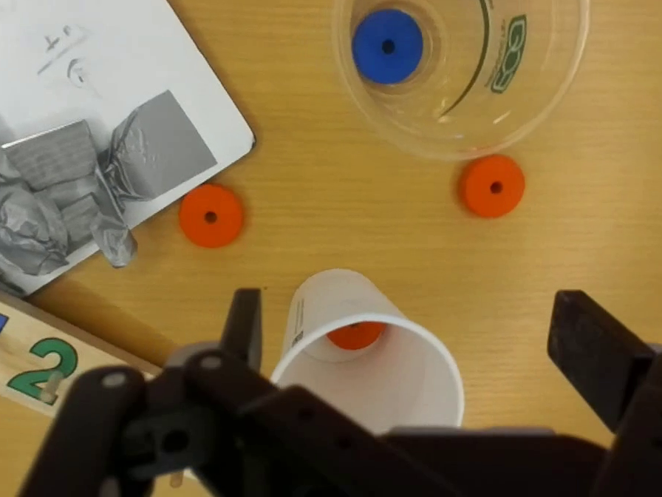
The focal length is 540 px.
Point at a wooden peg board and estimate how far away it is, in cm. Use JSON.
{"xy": [15, 342], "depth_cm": 29.8}
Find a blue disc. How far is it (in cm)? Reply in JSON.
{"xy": [387, 46], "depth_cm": 29.0}
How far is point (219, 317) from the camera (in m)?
0.332
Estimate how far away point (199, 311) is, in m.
0.331
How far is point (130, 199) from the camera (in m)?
0.300
